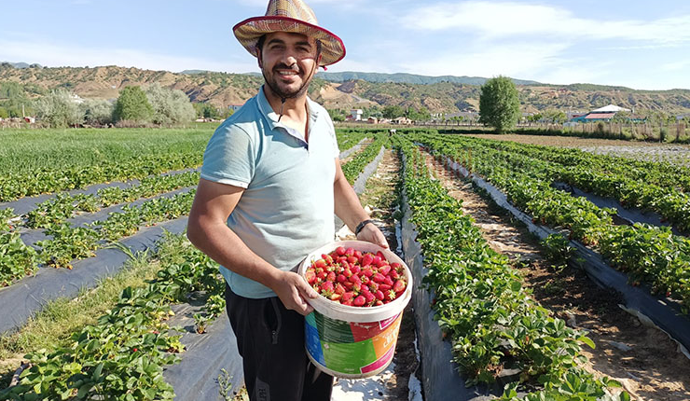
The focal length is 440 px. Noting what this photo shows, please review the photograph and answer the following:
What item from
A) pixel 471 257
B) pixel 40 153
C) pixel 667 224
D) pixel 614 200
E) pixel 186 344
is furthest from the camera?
pixel 40 153

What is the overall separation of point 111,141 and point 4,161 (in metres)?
11.3

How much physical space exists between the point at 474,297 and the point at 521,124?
75.9 metres

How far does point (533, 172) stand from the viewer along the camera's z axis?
513 inches

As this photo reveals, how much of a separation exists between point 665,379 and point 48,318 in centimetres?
583

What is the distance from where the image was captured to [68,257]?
5.61 m

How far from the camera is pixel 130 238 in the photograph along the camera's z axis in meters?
6.89

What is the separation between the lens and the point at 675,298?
15.1 feet

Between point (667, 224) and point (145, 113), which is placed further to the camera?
point (145, 113)

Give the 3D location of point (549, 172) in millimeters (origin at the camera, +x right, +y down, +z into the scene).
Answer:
(6188, -860, 13196)

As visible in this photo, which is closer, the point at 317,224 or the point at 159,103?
the point at 317,224

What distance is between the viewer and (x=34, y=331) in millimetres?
4210

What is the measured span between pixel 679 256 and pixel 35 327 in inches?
256

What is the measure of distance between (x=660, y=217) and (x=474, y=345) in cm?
690

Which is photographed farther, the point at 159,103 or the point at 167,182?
the point at 159,103

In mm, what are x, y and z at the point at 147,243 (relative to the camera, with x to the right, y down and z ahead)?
(-3062, 673, 6803)

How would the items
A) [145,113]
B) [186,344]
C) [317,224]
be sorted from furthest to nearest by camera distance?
1. [145,113]
2. [186,344]
3. [317,224]

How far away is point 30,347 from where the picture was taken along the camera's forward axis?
13.1ft

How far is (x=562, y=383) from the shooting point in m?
2.27

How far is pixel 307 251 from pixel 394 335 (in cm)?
59

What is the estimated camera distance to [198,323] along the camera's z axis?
3797mm

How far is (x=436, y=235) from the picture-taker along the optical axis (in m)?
5.49

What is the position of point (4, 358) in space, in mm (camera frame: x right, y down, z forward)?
(-2996, 1390, 3852)
